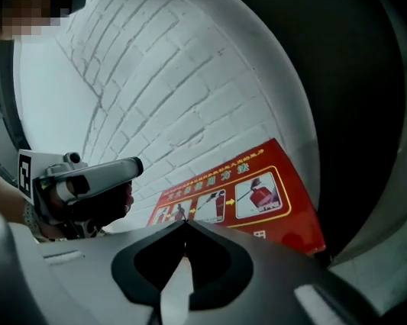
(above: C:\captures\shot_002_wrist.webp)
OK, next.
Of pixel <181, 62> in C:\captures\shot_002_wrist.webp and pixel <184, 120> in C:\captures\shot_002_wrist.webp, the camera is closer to pixel <181, 62> in C:\captures\shot_002_wrist.webp.
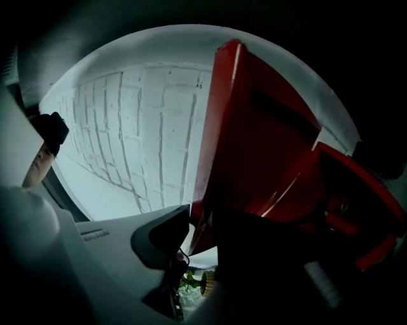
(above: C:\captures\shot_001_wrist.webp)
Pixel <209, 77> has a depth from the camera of fourteen centimetres.
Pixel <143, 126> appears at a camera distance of nineteen centimetres.
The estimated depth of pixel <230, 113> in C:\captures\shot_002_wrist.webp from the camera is twenty-seven centimetres.
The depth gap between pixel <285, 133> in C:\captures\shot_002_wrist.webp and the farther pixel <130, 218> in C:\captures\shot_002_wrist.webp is fifty-four centimetres.
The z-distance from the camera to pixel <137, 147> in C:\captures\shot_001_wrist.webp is twenty-two centimetres.
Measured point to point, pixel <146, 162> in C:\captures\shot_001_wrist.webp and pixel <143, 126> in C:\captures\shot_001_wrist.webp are ten centimetres apart.
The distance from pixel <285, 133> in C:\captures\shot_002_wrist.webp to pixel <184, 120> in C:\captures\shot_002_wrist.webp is twenty-six centimetres.
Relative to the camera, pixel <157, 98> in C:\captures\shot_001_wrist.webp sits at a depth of sixteen centimetres.
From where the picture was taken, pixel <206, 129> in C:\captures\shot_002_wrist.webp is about thirty-one centimetres away.
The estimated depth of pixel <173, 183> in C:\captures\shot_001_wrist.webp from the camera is twenty-seven centimetres.
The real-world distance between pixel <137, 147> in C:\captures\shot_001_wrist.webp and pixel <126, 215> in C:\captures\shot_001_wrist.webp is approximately fifty-one centimetres.
